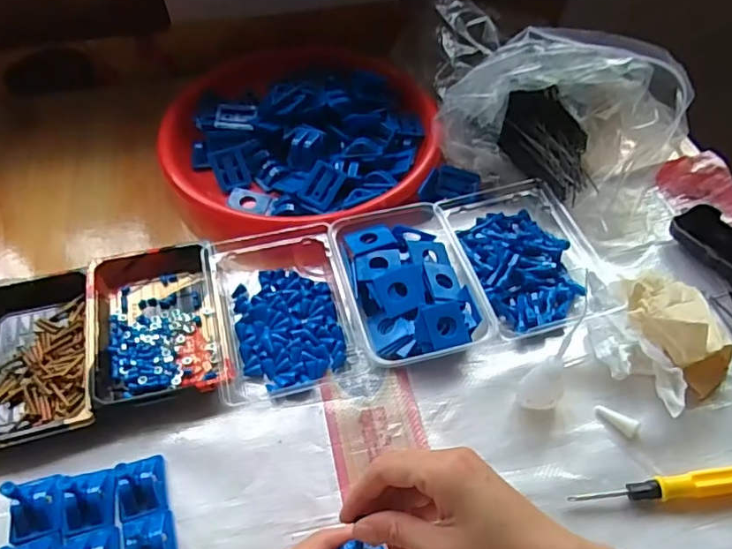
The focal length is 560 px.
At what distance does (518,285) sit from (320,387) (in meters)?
0.204

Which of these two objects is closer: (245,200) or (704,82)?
(245,200)

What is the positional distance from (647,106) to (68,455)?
64.0 cm

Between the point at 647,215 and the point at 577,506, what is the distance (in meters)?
0.342

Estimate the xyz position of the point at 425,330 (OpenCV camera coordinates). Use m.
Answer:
(0.050, 0.048, 0.465)

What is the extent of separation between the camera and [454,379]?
0.470 m

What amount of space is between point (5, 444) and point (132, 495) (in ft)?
0.388

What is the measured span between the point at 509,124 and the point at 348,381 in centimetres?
33.2

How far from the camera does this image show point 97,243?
590 millimetres

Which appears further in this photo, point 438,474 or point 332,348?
point 332,348

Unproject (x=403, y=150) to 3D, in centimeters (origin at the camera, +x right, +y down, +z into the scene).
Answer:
(4.4, -13.7, 64.0)

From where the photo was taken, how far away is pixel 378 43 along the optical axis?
29.01 inches

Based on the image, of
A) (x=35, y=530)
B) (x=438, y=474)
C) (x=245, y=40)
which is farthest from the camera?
(x=245, y=40)

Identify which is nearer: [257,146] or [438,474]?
[438,474]

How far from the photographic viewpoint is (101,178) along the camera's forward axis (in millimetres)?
656

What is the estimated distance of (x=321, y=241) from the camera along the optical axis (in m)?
0.541

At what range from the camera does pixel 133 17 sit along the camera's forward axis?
0.712 meters

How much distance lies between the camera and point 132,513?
397mm

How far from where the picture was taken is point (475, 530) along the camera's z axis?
0.280 m

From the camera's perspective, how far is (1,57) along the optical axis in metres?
0.723

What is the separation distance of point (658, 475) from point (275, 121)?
20.50 inches

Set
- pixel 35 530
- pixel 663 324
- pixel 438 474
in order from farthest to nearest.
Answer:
pixel 663 324, pixel 35 530, pixel 438 474

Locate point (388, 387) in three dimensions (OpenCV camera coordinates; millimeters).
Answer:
(20, 95, 463)
